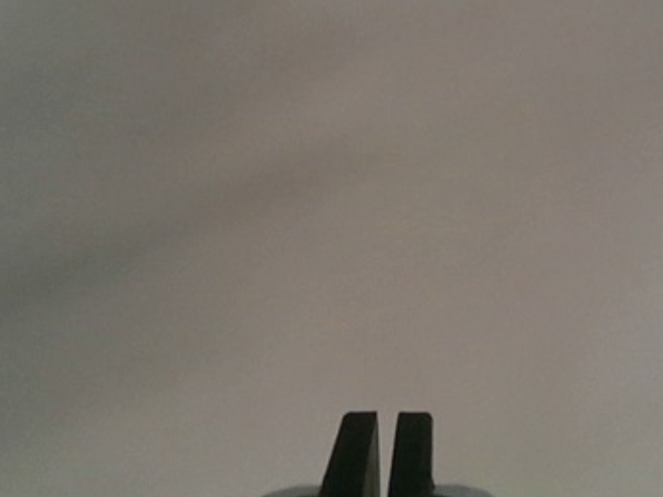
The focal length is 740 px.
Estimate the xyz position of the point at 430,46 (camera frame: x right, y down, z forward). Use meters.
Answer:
(0.053, -0.109, 0.389)

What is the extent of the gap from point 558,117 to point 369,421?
0.310 m

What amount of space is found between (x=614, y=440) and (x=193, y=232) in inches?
14.45

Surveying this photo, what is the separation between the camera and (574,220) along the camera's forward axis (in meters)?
0.459

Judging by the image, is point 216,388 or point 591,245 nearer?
point 591,245

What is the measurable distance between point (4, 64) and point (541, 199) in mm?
304

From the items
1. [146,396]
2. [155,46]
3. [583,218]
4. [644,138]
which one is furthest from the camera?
[146,396]

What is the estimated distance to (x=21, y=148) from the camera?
0.405m

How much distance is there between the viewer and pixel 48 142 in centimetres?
40.4

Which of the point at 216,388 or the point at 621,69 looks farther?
the point at 216,388

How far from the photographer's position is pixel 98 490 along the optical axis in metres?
0.542

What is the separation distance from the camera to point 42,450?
51.8 cm

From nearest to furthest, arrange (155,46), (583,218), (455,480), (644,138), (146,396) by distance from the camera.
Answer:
1. (155,46)
2. (644,138)
3. (583,218)
4. (146,396)
5. (455,480)

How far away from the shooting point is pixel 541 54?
39.6 centimetres

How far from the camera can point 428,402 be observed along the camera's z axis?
531 mm

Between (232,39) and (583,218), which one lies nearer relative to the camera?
(232,39)

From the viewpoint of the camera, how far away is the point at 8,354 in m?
0.475

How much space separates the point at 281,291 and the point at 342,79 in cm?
14.1

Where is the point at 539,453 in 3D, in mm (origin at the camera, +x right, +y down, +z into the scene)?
(162, 159, 573)

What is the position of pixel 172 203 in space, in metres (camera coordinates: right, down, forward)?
(-0.087, -0.026, 0.430)

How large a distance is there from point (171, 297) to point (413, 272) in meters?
0.147

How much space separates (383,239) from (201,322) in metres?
0.122

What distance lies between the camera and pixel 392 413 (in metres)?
0.533
